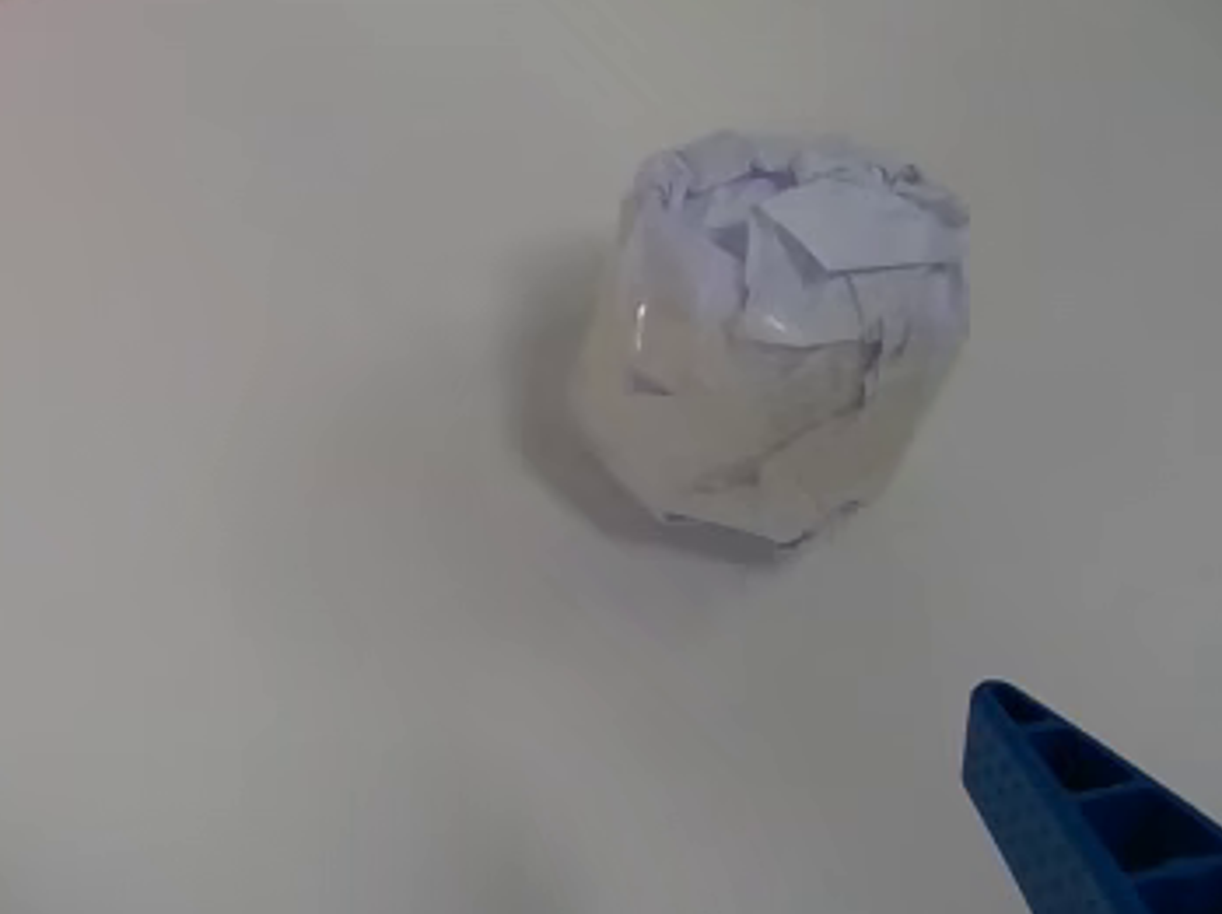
Query: Edge to edge, how wide is the trash @ (747, 334)? Answer in a sentence.
Result: The real width of the trash @ (747, 334) is roughly 2.5in.
